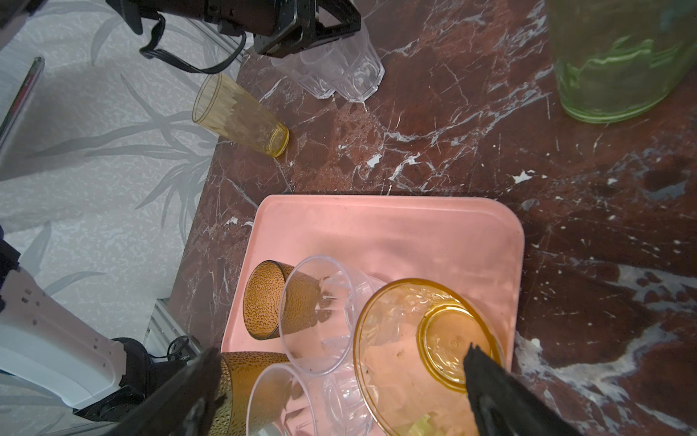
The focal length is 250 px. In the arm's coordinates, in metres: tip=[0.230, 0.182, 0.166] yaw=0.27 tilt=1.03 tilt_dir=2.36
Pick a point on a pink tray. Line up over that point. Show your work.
Pink tray: at (453, 241)
Where the gripper would land: (455, 339)
Offset right in the image ≈ 0.012 m
Offset up in the image ≈ 0.077 m
Image right, in the arm's axes = (cos(yaw), sin(yaw)) = (cos(0.27), sin(0.27)) = (0.964, 0.267)
Image up, in the arm's axes = (-sin(yaw), cos(yaw)) = (-0.267, 0.964)
Move = offset right × image right + offset up × image up = 0.012 × (0.964, 0.267) + 0.077 × (-0.267, 0.964) = (-0.009, 0.077) m
Goal = tip + move = (0.230, 0.182) + (-0.009, 0.077) = (0.221, 0.259) m
Distance to move = √((-0.009)² + 0.077²) = 0.078 m
Lined up before moving (within 0.02 m)? 0.078 ≥ 0.02, so no
